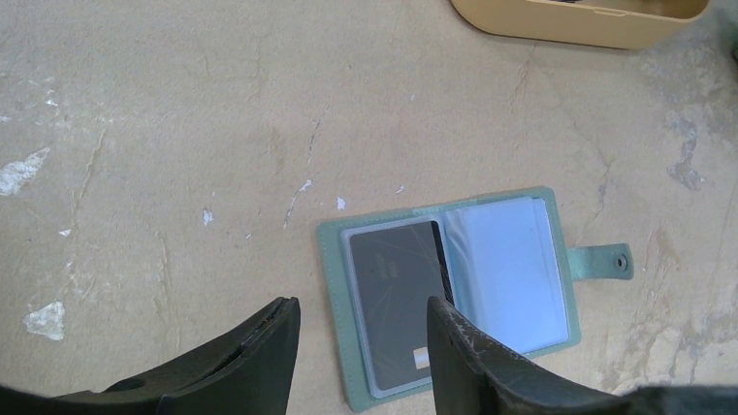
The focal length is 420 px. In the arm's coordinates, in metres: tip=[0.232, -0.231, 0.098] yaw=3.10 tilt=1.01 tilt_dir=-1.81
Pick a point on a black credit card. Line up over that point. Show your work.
Black credit card: pixel (399, 259)
Where the gripper would land: (323, 304)
Error right in the picture ≈ 0.040 m
Error up in the picture ≈ 0.025 m
Picture right, in the arm's axes = (cos(yaw), sin(yaw)) = (cos(3.10), sin(3.10)) = (-0.999, 0.042)
Picture up, in the arm's axes = (-sin(yaw), cos(yaw)) = (-0.042, -0.999)
Move = error right × picture right + error up × picture up = 0.040 × (-0.999, 0.042) + 0.025 × (-0.042, -0.999) = (-0.041, -0.023) m
Target = tip + move = (0.232, -0.231) + (-0.041, -0.023) = (0.191, -0.254) m
Distance to move = √((-0.041)² + (-0.023)²) = 0.047 m
Lined up already (within 0.02 m)? 0.047 ≥ 0.02, so no
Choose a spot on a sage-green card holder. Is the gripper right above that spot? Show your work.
Sage-green card holder: pixel (472, 251)
Where the gripper would land: (323, 304)
Error right in the picture ≈ 0.087 m
Error up in the picture ≈ 0.031 m
Picture right, in the arm's axes = (cos(yaw), sin(yaw)) = (cos(3.10), sin(3.10)) = (-0.999, 0.042)
Picture up, in the arm's axes = (-sin(yaw), cos(yaw)) = (-0.042, -0.999)
Move = error right × picture right + error up × picture up = 0.087 × (-0.999, 0.042) + 0.031 × (-0.042, -0.999) = (-0.088, -0.027) m
Target = tip + move = (0.232, -0.231) + (-0.088, -0.027) = (0.144, -0.258) m
Distance to move = √((-0.088)² + (-0.027)²) = 0.092 m
Lined up (within 0.02 m)? 0.092 ≥ 0.02, so no
